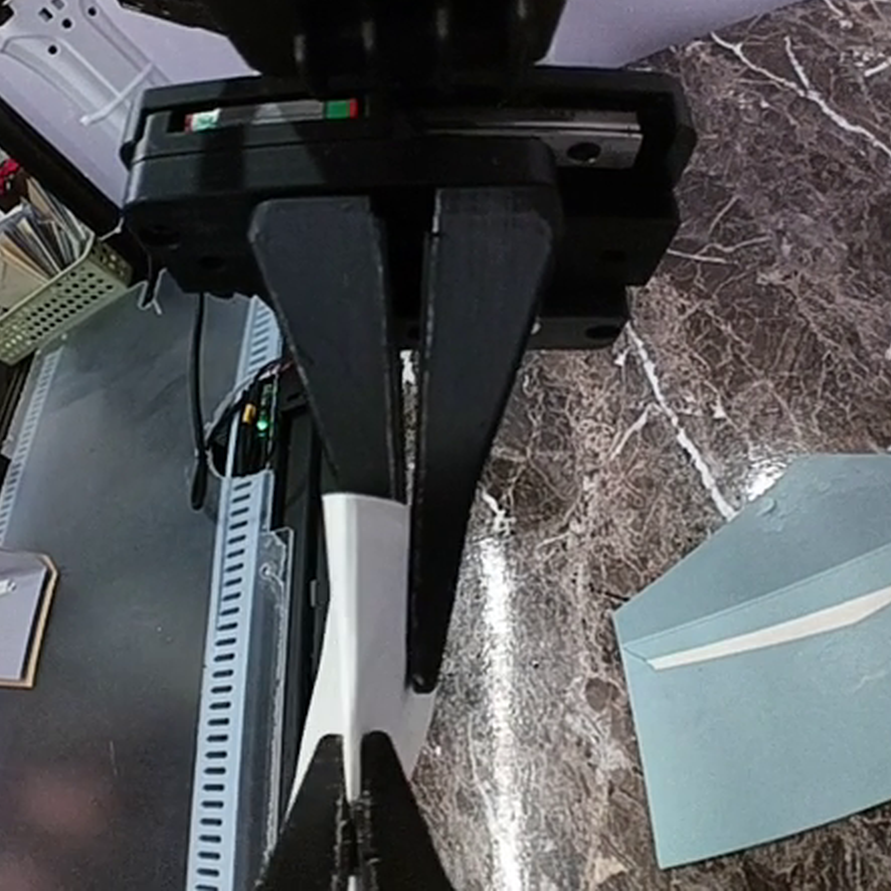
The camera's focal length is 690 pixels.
In image terms, to be aligned with the gripper, the envelope must travel to the left.
If the envelope were picked up and set down at the letter, it would have traveled across the image to the left.
the depth move for the letter to reach the envelope, relative to the camera, is farther
